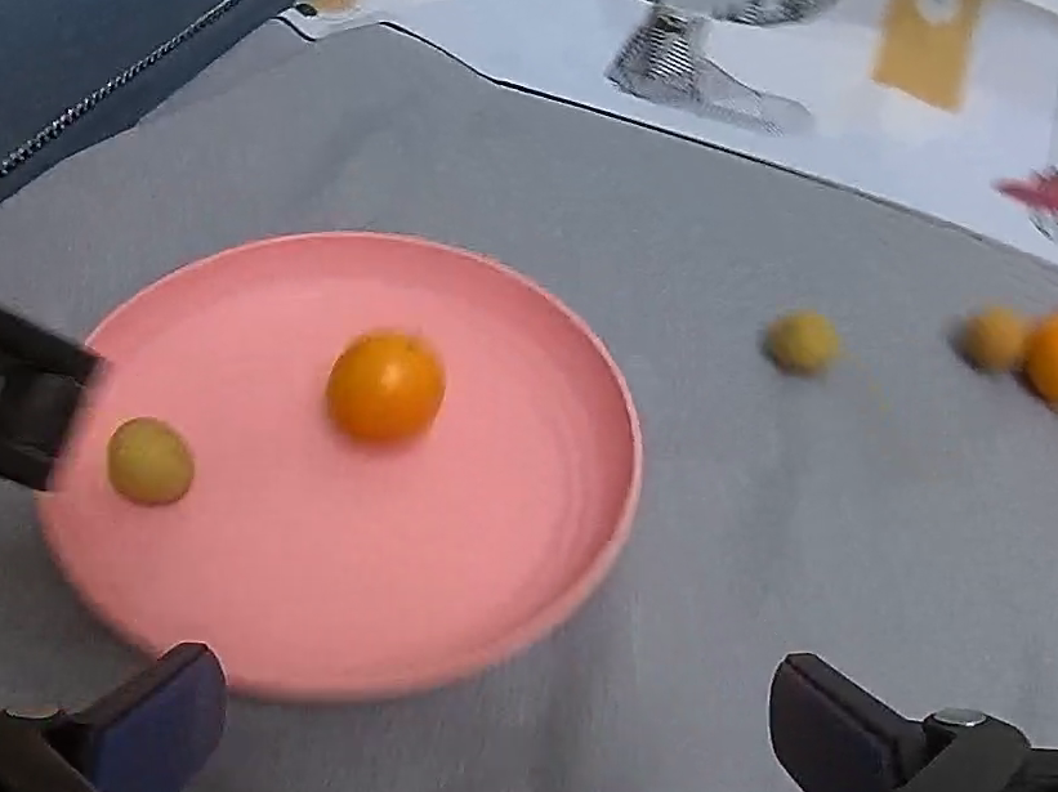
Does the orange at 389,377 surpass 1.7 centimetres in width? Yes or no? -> yes
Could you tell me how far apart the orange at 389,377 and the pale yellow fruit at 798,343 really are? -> ~6.8 inches
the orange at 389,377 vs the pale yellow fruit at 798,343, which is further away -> the pale yellow fruit
